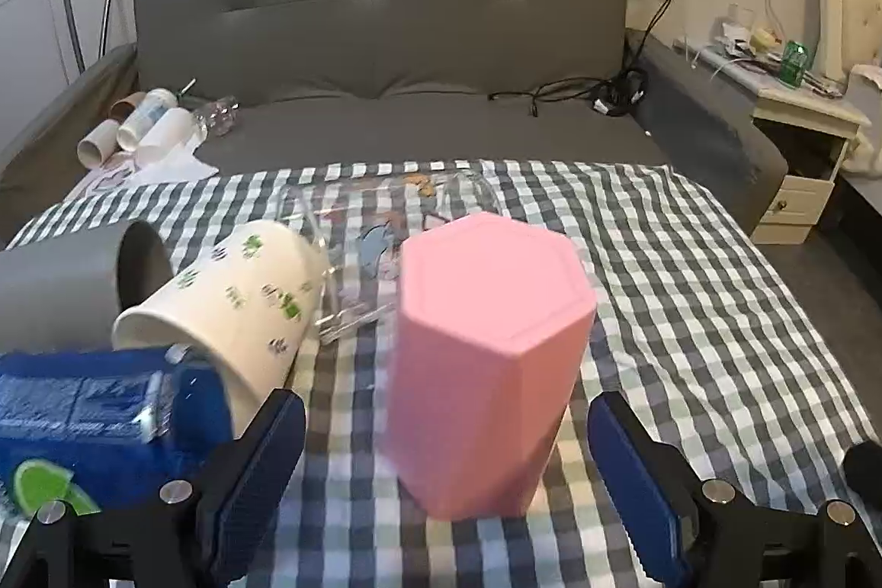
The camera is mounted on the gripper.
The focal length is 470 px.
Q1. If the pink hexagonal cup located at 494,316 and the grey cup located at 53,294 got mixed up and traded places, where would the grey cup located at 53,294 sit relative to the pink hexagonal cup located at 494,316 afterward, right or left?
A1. Right.

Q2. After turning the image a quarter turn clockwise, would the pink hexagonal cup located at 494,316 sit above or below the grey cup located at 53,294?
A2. Below.

